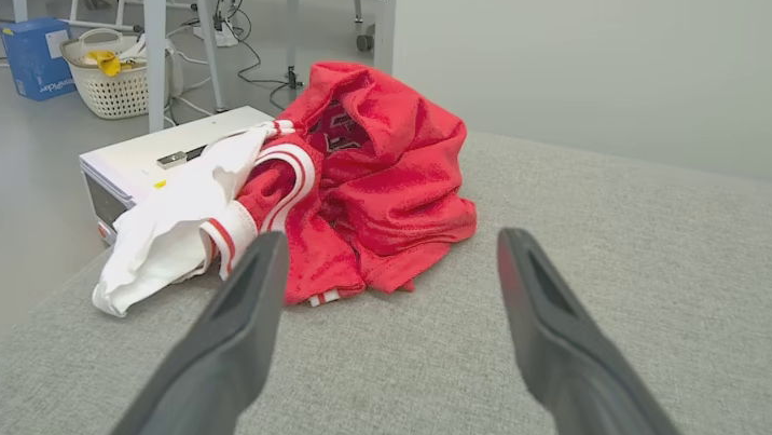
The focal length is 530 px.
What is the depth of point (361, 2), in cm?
239.0
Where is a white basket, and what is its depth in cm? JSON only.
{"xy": [111, 92], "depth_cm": 118.9}
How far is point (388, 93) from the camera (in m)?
0.315
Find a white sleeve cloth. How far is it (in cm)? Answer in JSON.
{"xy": [164, 248], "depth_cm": 27.4}
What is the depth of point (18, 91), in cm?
134.7
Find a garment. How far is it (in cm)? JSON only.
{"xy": [352, 187], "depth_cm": 31.1}
